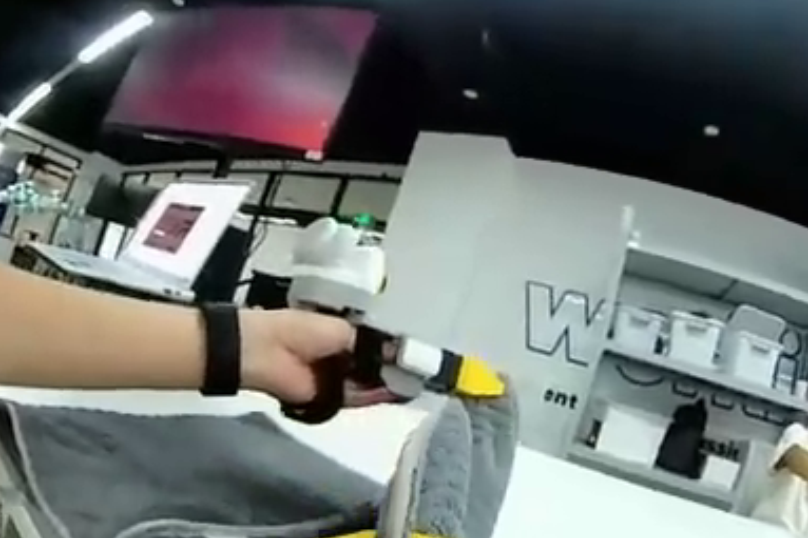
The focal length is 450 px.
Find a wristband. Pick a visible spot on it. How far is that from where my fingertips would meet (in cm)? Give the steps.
Where the fingertips would meet: at (411, 514), depth ≈ 12.8 cm
Wristband: at (222, 344), depth ≈ 29.7 cm
Forward = object depth - fingertip depth = 29.7 - 12.8 = 16.9 cm
Right of the fingertips ≈ -11.7 cm
Down from the fingertips ≈ -4.7 cm
Total distance = sqrt(forward^2 + right^2 + down^2) = sqrt(16.9^2 + (-11.7)^2 + (-4.7)^2) = 21.1 cm
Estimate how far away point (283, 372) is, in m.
0.31
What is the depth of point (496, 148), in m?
3.10
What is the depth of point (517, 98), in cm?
249.5
